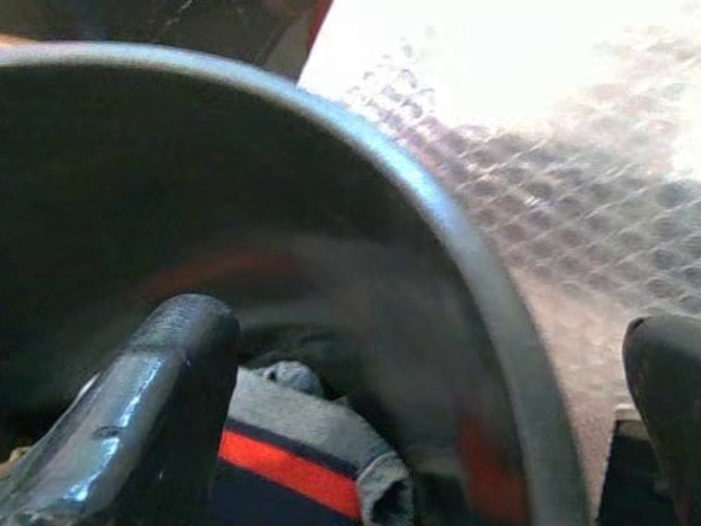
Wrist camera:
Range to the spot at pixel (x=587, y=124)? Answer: Roughly 148 mm from the viewpoint.
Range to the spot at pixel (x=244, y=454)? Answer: Roughly 266 mm from the viewpoint.
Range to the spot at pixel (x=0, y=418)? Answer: Roughly 292 mm from the viewpoint.
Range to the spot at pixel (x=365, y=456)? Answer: Roughly 244 mm from the viewpoint.
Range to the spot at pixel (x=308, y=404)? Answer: Roughly 269 mm from the viewpoint.
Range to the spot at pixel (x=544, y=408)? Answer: Roughly 106 mm from the viewpoint.
